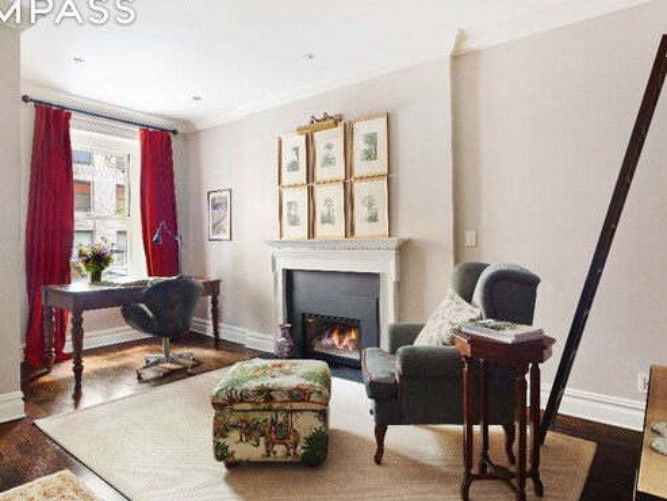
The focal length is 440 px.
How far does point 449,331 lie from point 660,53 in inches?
70.5

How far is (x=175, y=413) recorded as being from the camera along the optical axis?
2.96 metres

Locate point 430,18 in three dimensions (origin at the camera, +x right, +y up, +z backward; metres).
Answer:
(0.67, 1.60, -3.10)

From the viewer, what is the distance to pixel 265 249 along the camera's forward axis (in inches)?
187

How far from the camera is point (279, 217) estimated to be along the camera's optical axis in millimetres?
4519

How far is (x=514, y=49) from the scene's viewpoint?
3150 millimetres

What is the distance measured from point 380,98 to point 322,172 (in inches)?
33.0

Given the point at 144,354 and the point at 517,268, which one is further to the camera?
the point at 144,354

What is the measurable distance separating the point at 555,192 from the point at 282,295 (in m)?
2.65

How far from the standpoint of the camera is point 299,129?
4280mm

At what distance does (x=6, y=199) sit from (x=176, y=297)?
4.81 feet

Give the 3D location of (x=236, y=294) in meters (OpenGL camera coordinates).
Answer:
(-1.13, -0.51, -5.11)

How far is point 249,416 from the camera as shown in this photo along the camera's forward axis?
2.20 m

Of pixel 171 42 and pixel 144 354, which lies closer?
pixel 171 42

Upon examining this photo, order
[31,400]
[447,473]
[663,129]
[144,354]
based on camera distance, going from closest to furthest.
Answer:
[447,473], [663,129], [31,400], [144,354]

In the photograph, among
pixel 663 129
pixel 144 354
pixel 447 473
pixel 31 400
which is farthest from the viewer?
pixel 144 354

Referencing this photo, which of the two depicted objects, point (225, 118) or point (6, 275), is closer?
point (6, 275)

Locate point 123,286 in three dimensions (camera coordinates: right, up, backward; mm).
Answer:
(-1891, -324, -3949)

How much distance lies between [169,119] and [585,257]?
4.79 m

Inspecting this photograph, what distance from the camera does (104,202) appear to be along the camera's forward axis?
5078mm

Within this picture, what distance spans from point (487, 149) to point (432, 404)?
77.4 inches

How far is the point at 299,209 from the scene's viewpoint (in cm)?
434

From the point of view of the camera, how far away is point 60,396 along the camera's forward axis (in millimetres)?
3336
